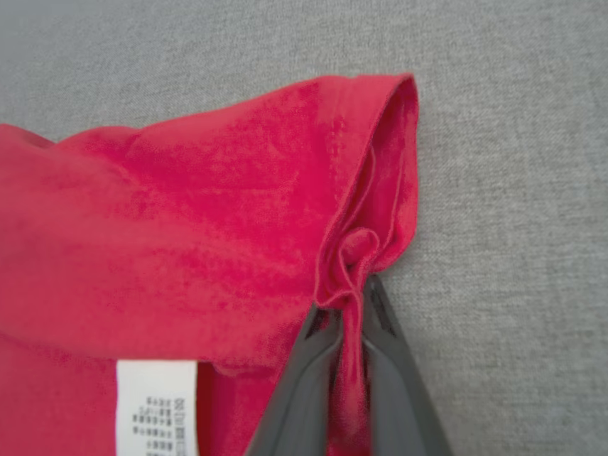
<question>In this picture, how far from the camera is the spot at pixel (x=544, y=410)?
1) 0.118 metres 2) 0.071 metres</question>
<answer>2) 0.071 metres</answer>
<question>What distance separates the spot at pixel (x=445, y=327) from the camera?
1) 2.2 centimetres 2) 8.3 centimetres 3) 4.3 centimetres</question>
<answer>2) 8.3 centimetres</answer>
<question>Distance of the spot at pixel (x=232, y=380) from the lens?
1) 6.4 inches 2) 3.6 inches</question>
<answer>2) 3.6 inches</answer>
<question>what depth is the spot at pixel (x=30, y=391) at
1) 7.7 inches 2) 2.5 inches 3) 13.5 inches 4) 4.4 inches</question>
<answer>4) 4.4 inches</answer>
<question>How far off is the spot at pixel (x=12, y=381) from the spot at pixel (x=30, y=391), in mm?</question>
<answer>8 millimetres.</answer>
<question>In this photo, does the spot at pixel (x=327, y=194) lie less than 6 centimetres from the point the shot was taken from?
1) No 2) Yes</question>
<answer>1) No</answer>
